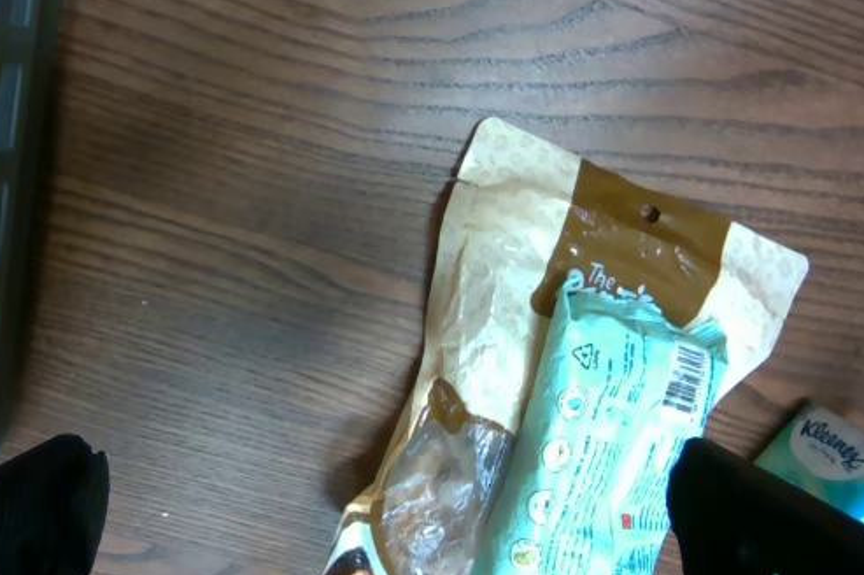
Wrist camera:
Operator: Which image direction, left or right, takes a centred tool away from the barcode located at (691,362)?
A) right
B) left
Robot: B
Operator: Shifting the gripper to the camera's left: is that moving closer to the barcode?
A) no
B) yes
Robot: A
